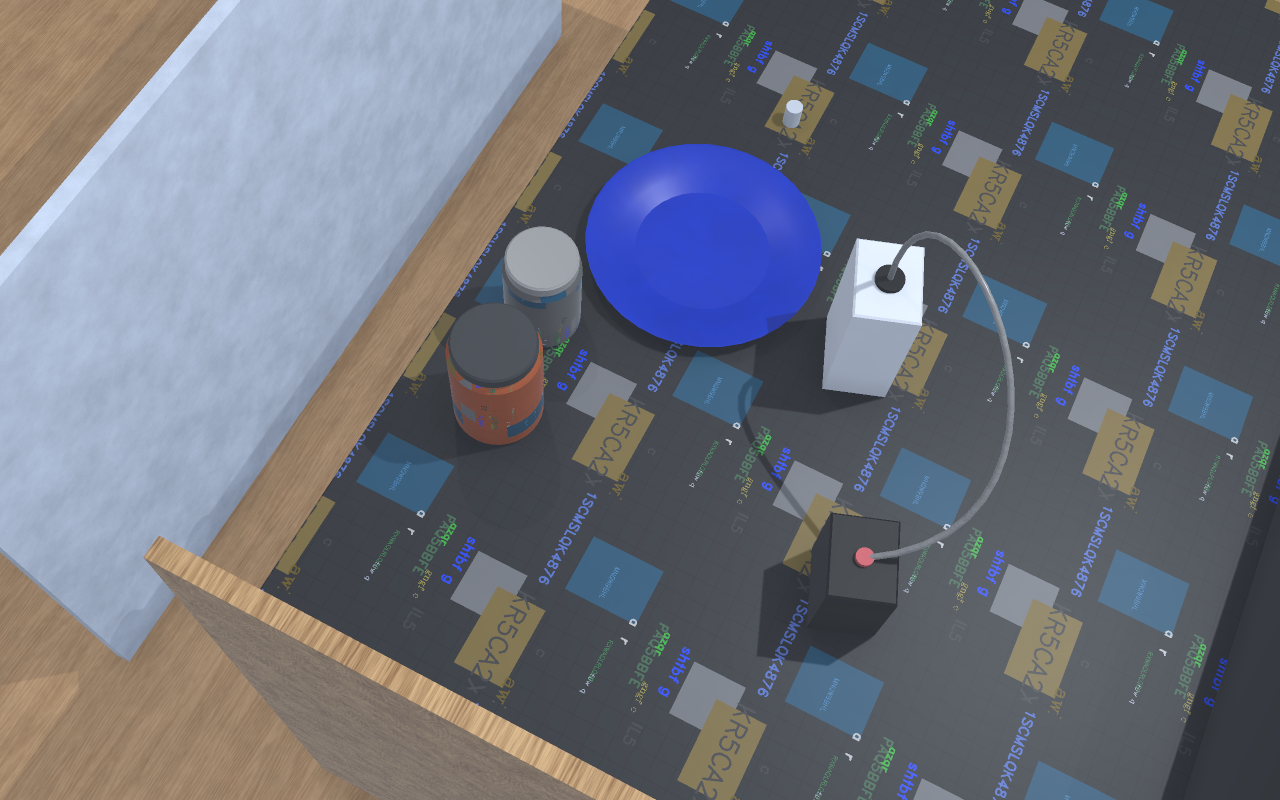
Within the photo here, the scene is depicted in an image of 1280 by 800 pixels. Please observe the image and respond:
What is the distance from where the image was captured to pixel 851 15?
1.607 metres

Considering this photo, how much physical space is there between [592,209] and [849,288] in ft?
1.013

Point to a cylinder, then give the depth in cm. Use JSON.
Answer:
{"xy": [792, 113], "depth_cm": 150.9}

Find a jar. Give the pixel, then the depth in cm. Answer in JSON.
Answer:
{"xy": [496, 373], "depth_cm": 122.4}

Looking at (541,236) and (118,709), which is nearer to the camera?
(541,236)

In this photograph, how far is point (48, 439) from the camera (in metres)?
1.441

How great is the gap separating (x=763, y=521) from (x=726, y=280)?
27.0cm

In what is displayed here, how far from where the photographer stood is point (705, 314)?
141.6 cm

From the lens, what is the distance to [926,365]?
4.639 ft

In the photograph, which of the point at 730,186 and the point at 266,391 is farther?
the point at 266,391

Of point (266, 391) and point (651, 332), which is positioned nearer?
point (651, 332)

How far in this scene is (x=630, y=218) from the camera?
4.789 ft

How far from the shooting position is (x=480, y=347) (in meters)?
1.235

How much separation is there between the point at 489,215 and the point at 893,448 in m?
1.059

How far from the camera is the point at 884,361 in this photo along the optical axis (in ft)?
4.345

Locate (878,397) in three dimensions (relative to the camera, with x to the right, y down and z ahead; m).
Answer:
(0.245, -0.003, 1.395)

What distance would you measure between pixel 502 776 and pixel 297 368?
1.017 m

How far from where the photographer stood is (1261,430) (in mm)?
1405

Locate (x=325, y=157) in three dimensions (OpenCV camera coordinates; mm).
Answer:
(-405, -313, 1751)
